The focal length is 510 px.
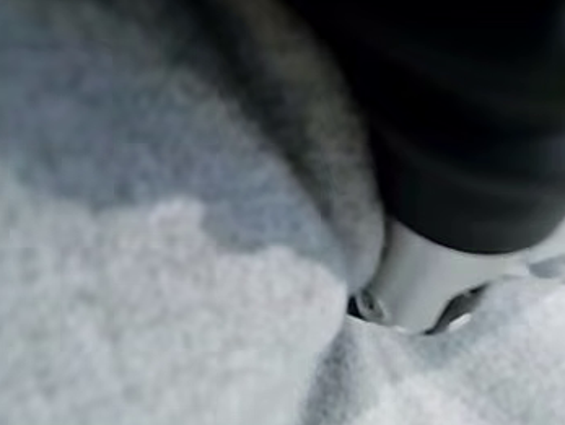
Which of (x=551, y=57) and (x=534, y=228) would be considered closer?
(x=551, y=57)

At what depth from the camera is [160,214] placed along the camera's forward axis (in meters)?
0.08

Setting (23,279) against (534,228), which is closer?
(23,279)

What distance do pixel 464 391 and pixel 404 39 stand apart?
0.07 meters

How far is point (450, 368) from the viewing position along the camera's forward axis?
10.9cm

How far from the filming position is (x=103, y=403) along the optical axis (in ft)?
0.23

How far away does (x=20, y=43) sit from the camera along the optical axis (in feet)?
0.24

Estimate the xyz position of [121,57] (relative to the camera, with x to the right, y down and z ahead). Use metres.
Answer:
(-0.025, -0.024, 0.079)

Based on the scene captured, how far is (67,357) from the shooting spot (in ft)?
0.22

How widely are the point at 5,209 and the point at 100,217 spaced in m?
0.01

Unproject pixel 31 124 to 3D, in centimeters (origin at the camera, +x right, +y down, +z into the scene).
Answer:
(-3.7, -1.3, 7.2)

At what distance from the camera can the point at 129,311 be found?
7.4 cm

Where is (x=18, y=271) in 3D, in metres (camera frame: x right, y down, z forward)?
(-0.036, 0.008, 0.067)

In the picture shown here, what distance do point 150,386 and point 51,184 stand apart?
0.03 meters

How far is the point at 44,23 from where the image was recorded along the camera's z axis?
7.4 cm

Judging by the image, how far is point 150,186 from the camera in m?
0.08

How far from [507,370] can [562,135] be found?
5.8cm

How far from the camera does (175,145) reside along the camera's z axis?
0.266 feet

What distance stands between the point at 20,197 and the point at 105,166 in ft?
0.04

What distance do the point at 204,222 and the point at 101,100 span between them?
2.4 centimetres
